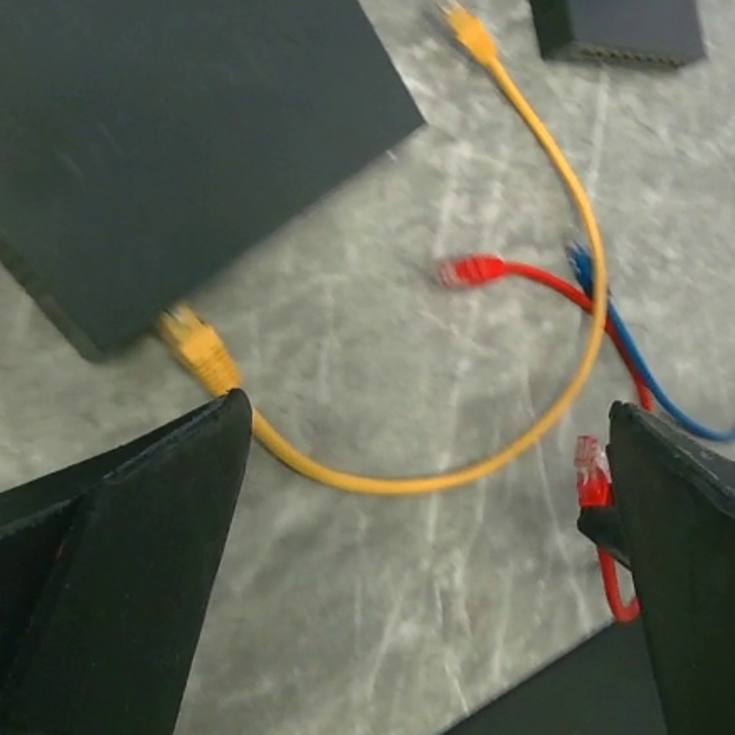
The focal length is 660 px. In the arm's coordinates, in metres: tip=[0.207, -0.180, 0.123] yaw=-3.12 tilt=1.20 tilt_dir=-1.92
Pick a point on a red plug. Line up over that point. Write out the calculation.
Red plug: pixel (468, 271)
Spot straight below the gripper: (220, 424)
Error right in the image: about 0.113 m
Error up in the image: about 0.076 m
Image right, in the arm's axes = (cos(yaw), sin(yaw)) = (cos(-3.12), sin(-3.12)) = (-1.000, -0.022)
Image up, in the arm's axes = (-sin(yaw), cos(yaw)) = (0.022, -1.000)
Move = error right * image right + error up * image up = 0.113 * (-1.000, -0.022) + 0.076 * (0.022, -1.000) = (-0.111, -0.078) m
Goal = tip + move = (0.207, -0.180) + (-0.111, -0.078) = (0.096, -0.258) m
Length of the move = sqrt((-0.111)^2 + (-0.078)^2) = 0.136 m
Lined up before moving (within 0.02 m)? 0.136 >= 0.02, so no
